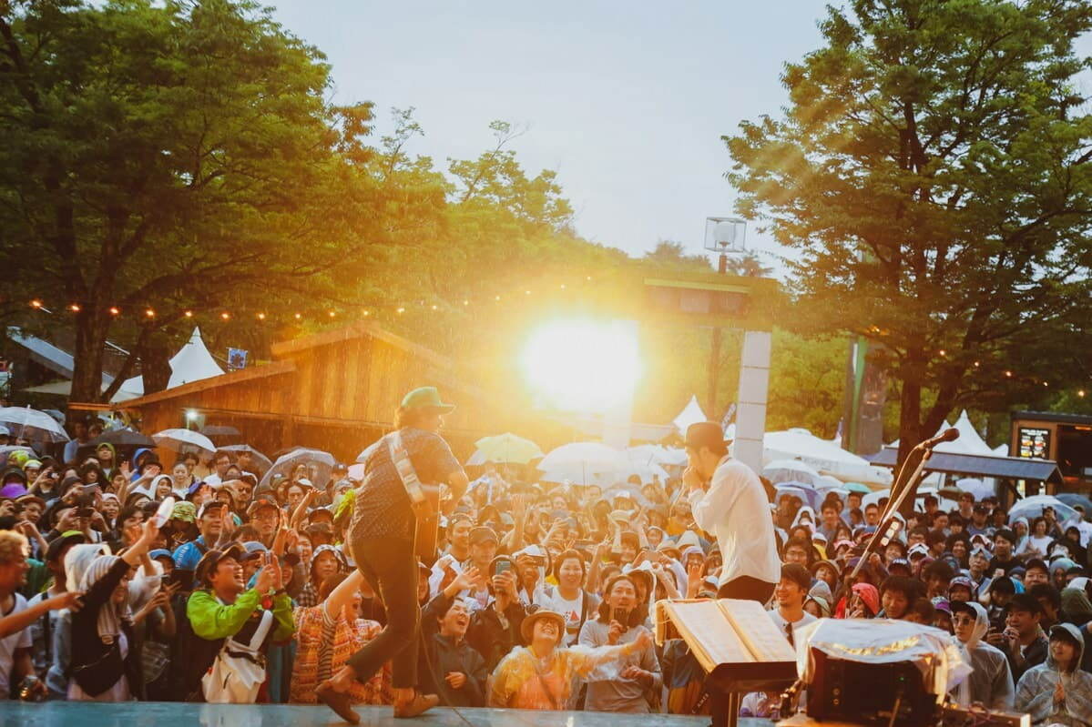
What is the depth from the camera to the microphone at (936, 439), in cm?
547.7
